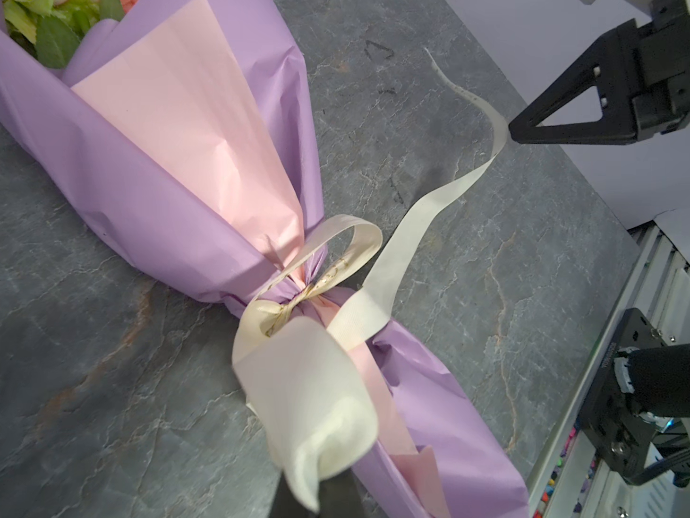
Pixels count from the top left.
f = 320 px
Input: Tell me the distance from the camera to the surface at (283, 176).
A. 29 millimetres
B. 178 millimetres
C. 53 millimetres
D. 97 millimetres
Output: B. 178 millimetres
Input: Tell me which of the surface at (314, 271) and the surface at (521, 306) is more distant from the lens.
A. the surface at (521, 306)
B. the surface at (314, 271)
Output: A. the surface at (521, 306)
Input: How much extra depth does the surface at (475, 4) have over the surface at (537, 281)?
A. 180 millimetres
B. 116 millimetres
C. 74 millimetres
Output: A. 180 millimetres
Input: How do the surface at (551, 379) and the surface at (438, 459) compare, which is closer to the camera?
A. the surface at (551, 379)
B. the surface at (438, 459)
Output: B. the surface at (438, 459)
